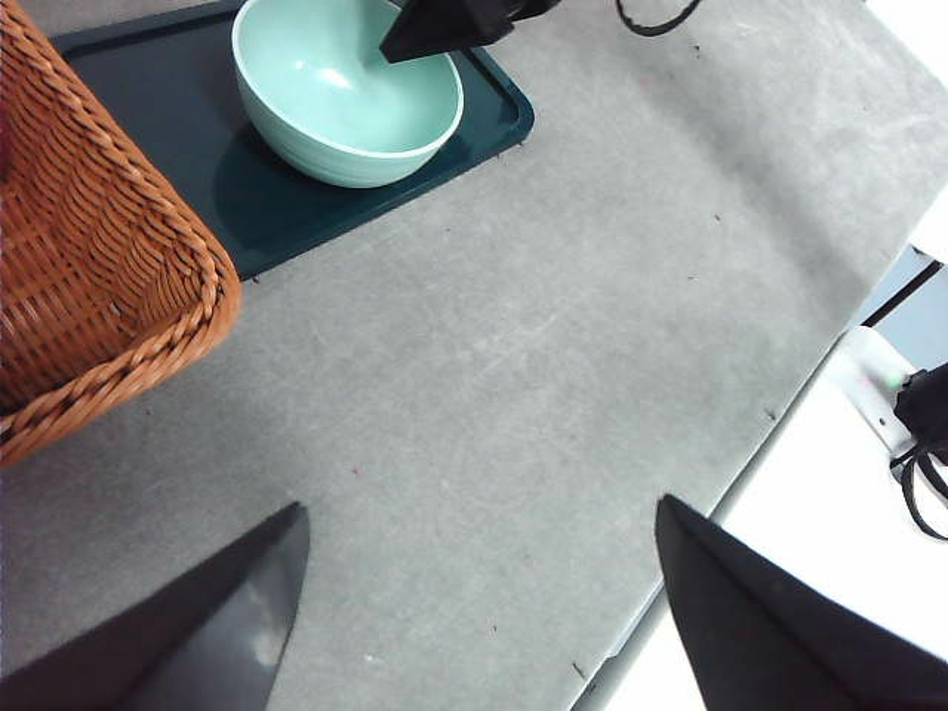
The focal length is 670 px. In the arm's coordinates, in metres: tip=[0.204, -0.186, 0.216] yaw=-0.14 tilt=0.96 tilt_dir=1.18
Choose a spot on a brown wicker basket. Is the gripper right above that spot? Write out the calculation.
Brown wicker basket: pixel (120, 289)
Where the gripper would land: (331, 663)
Error right in the picture: about -0.113 m
Error up in the picture: about 0.141 m
Picture right, in the arm's axes = (cos(yaw), sin(yaw)) = (cos(-0.14), sin(-0.14)) = (0.990, -0.140)
Picture up, in the arm's axes = (-sin(yaw), cos(yaw)) = (0.140, 0.990)
Move = error right * picture right + error up * picture up = -0.113 * (0.990, -0.140) + 0.141 * (0.140, 0.990) = (-0.092, 0.155) m
Goal = tip + move = (0.204, -0.186) + (-0.092, 0.155) = (0.112, -0.031) m
Distance to move = sqrt((-0.092)^2 + 0.155^2) = 0.180 m
Lined up (within 0.02 m)? 0.180 >= 0.02, so no
